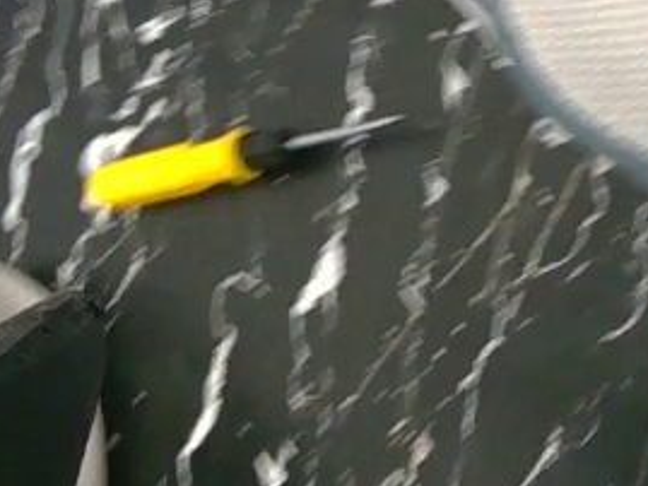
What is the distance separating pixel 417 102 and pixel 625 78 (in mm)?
101

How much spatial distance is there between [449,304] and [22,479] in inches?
8.53

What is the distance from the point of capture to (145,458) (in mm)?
407

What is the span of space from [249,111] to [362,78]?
52 mm

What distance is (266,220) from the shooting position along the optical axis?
1.246 ft

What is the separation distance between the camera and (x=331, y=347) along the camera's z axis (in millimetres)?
356

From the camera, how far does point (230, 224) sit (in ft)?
1.283

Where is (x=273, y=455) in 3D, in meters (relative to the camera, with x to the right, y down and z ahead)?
(-0.016, 0.073, 0.367)

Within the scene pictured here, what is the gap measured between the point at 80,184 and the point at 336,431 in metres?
0.166

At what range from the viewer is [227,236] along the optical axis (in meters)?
0.390

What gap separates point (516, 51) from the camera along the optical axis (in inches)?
10.69

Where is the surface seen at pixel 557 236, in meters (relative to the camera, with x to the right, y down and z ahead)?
(0.070, -0.002, 0.307)

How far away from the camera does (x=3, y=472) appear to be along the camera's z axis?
11.8 centimetres

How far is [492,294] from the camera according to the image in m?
0.318

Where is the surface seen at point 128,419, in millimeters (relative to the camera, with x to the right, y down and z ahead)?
(-74, 68, 414)

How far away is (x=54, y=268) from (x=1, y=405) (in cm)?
34.2

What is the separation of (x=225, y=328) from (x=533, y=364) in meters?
0.126

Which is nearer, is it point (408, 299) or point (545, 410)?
point (545, 410)

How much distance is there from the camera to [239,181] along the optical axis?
1.246 feet
